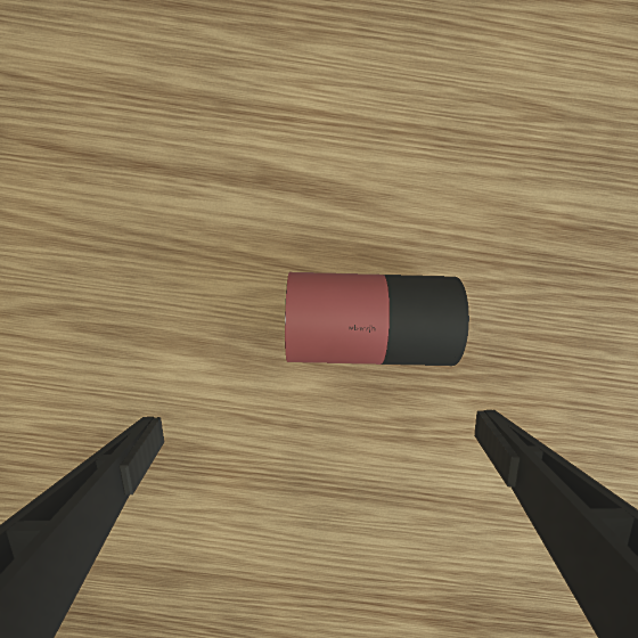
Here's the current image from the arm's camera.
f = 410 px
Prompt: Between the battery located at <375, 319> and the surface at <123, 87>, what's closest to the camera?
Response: The battery located at <375, 319> is in front.

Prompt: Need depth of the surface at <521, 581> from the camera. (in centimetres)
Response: 18.5 centimetres from the camera.

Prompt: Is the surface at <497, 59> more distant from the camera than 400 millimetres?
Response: nope

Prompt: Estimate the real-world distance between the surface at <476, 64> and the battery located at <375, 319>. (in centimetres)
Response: About 10.7 centimetres apart.

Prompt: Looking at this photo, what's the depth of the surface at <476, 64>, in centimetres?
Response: 15.7 centimetres or so.

